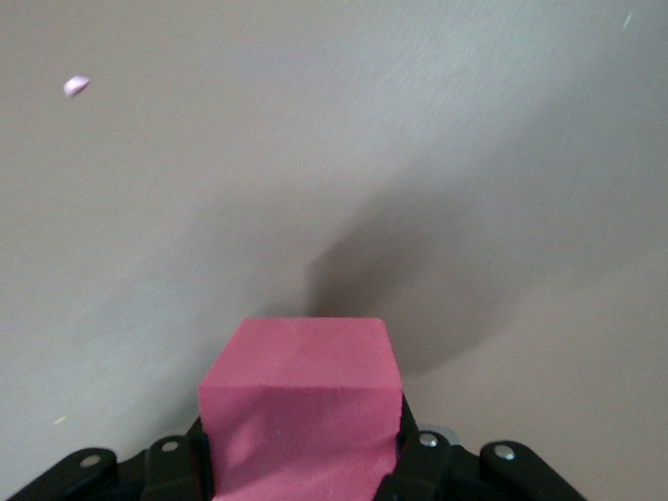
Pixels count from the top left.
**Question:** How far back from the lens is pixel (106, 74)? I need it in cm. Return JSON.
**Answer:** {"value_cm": 19.7}

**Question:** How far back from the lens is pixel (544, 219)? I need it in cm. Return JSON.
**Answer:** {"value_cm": 19.8}

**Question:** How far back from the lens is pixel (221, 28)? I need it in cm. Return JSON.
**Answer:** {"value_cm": 19.0}

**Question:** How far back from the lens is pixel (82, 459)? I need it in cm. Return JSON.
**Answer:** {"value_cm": 10.2}

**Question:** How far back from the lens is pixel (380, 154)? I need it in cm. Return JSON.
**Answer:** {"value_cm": 19.7}

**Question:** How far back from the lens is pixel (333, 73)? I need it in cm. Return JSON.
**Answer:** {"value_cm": 19.1}

